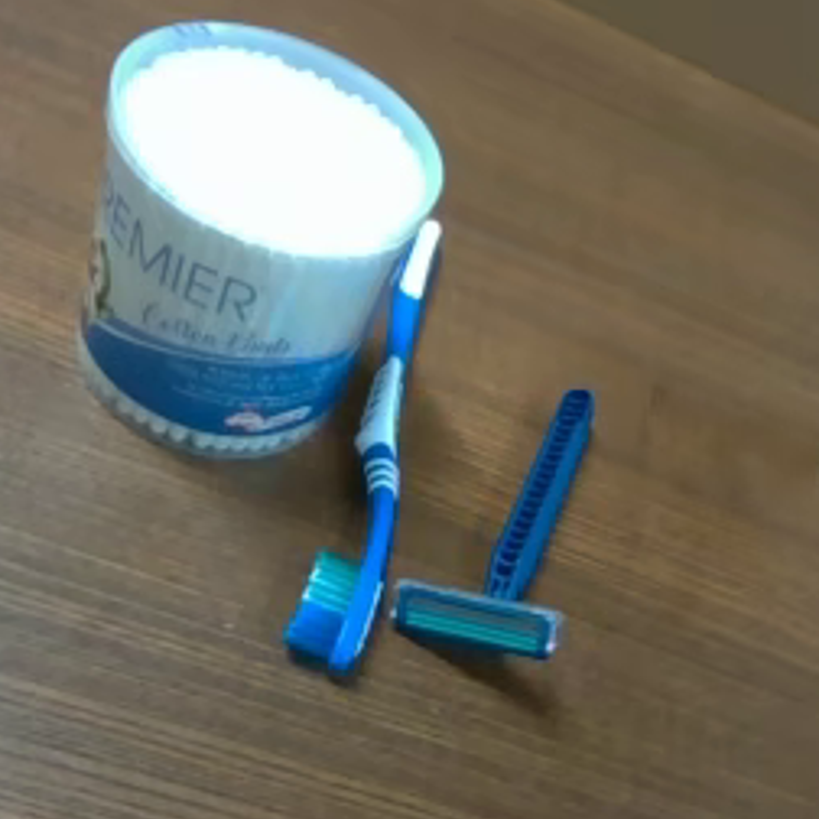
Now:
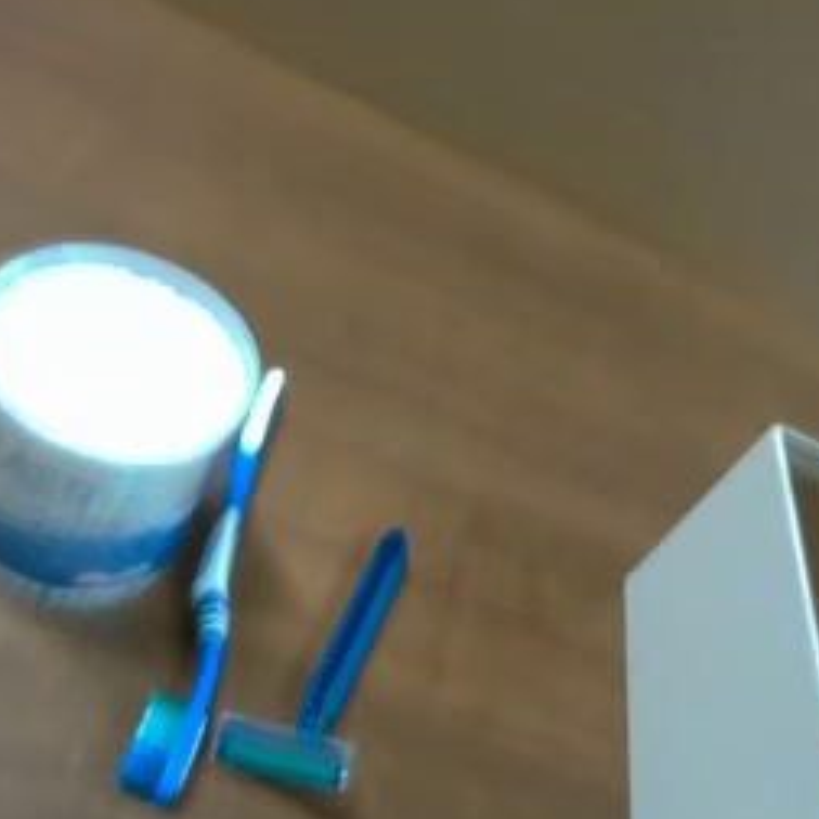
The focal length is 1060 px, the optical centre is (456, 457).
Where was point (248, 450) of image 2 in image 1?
[409, 296]
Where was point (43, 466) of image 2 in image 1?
[195, 261]
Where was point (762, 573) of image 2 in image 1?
out of view
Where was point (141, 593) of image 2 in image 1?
[296, 445]
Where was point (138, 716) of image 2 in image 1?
[303, 577]
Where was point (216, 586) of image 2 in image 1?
[382, 440]
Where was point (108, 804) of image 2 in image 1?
[274, 675]
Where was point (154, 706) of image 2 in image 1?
[321, 567]
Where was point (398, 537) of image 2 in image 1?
[582, 397]
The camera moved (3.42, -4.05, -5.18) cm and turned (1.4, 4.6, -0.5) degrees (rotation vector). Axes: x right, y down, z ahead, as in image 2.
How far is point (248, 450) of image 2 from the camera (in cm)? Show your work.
Same point in image 1: (409, 296)
Lens distortion: small
Corrected for the turn = (409, 296) rotated by (-1.4, -4.6, 0.5) degrees = (325, 321)
Parallax in y = 321 - 450 = -129 px
Pixels from centre = 321 - 457 = -136 px
Depth = (focal length * move down - pixels from centre * move ahead) / parallax = (1060 * (-4.05) - (-136) * (-5.18)) / (-129) = (-4293 - 704.48) / (-129) = -4997.48 / (-129) = 38.7 cm
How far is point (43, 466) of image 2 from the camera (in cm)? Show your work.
Same point in image 1: (195, 261)
Lens distortion: small
Corrected for the turn = (195, 261) rotated by (-1.4, -4.6, 0.5) degrees = (106, 281)
Parallax in y = 281 - 466 = -185 px
Pixels from centre = 281 - 457 = -176 px
Depth = (focal length * move down - pixels from centre * move ahead) / parallax = (1060 * (-4.05) - (-176) * (-5.18)) / (-185) = (-4293 - 911.68) / (-185) = -5204.68 / (-185) = 28.1 cm
